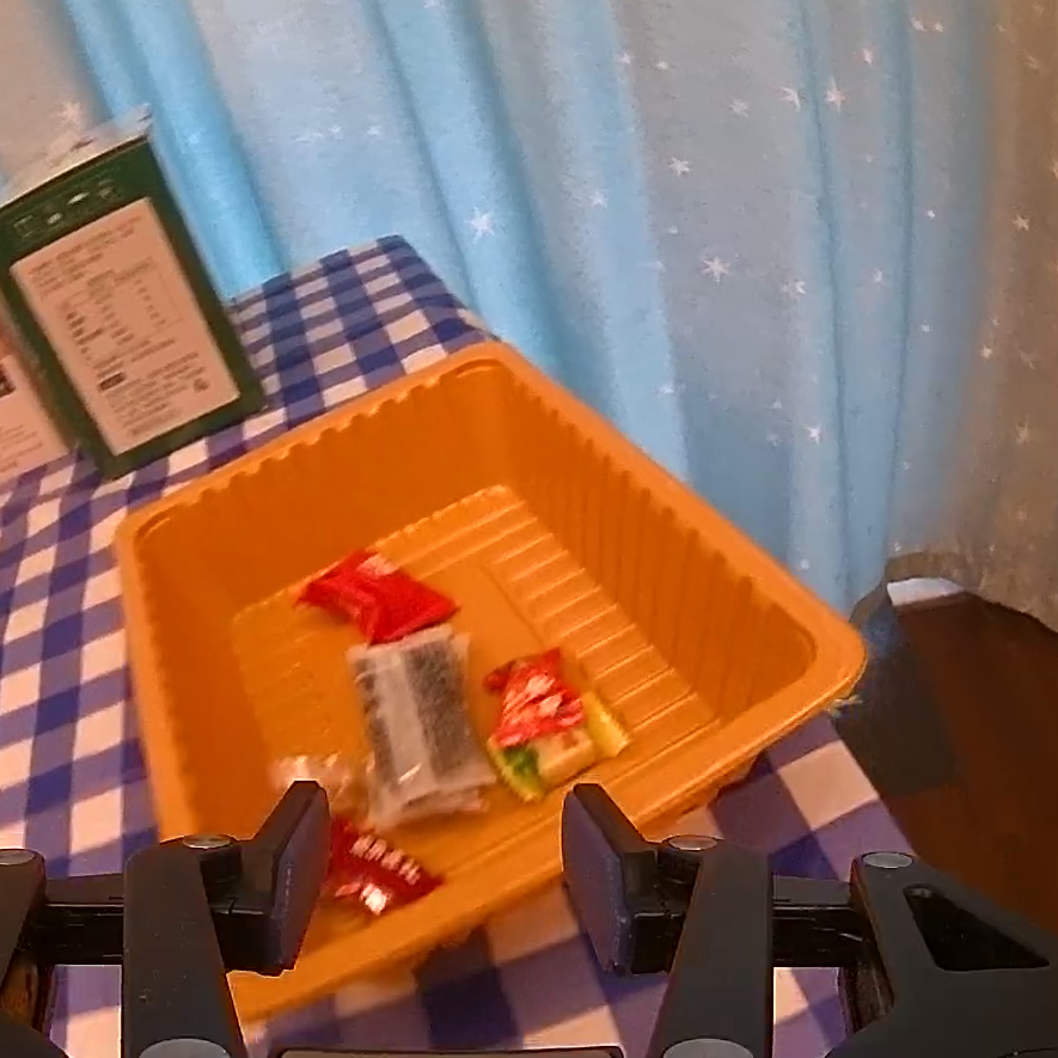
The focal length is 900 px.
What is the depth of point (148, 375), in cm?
54.7
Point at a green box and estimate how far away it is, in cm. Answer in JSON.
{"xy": [91, 261], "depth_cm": 49.1}
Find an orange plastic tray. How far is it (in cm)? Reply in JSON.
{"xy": [470, 471], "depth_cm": 45.1}
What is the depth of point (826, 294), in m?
0.814
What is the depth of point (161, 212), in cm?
48.9
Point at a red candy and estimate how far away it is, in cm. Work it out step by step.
Position in the image: (364, 585)
Edge pixels: (360, 630), (398, 566)
Size in the image = √((398 − 360)² + (630 − 566)²) = 74 px
Real size ≈ 3.3 cm
Distance = focal length × real size ÷ size in the image = 900 × 3.3 ÷ 74 = 40.1 cm
